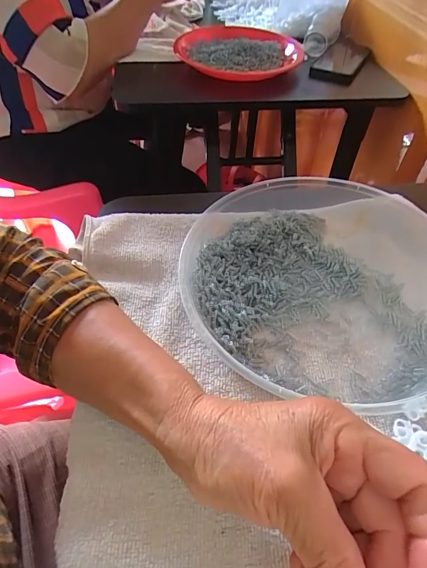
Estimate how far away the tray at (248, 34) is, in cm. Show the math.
Edge pixels: (172, 47), (303, 59)
Actual span ≈ 25.1 cm
Apparent span = sqrt((303 - 172)^2 + (59 - 47)^2) = 132 px
Focal length ≈ 380 px
Distance from the camera = focal length * actual span / apparent span = 380 * 25.1 / 132 = 72.3 cm
